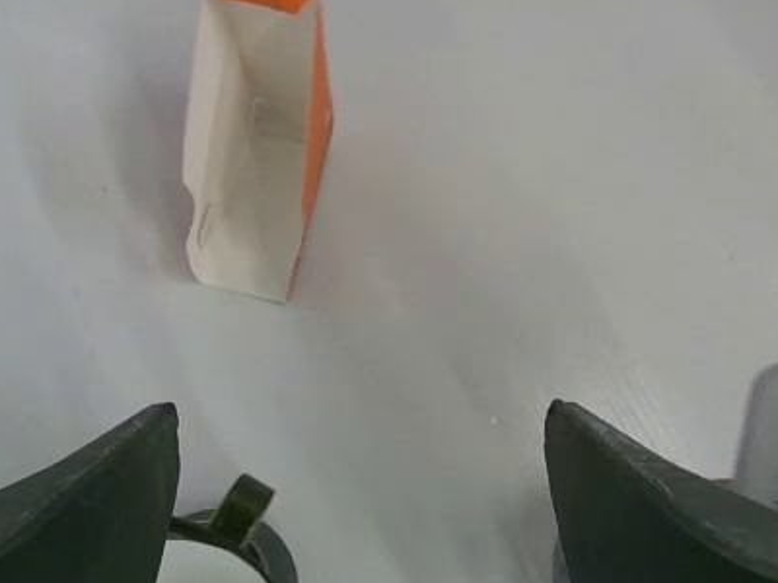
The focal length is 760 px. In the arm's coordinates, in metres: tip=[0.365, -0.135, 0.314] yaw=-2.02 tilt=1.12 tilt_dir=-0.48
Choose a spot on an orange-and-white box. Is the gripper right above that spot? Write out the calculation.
Orange-and-white box: at (261, 107)
Going straight down, the gripper lands at: (338, 479)
Offset right in the image ≈ -0.048 m
Offset up in the image ≈ 0.220 m
Image right, in the arm's axes = (cos(yaw), sin(yaw)) = (cos(-2.02), sin(-2.02)) = (-0.434, -0.901)
Image up, in the arm's axes = (-sin(yaw), cos(yaw)) = (0.901, -0.434)
Move = offset right * image right + offset up * image up = -0.048 * (-0.434, -0.901) + 0.220 * (0.901, -0.434) = (0.219, -0.052) m
Goal = tip + move = (0.365, -0.135) + (0.219, -0.052) = (0.584, -0.187) m
Length of the move = sqrt(0.219^2 + (-0.052)^2) = 0.225 m
Lined up (within 0.02 m)? 0.225 >= 0.02, so no
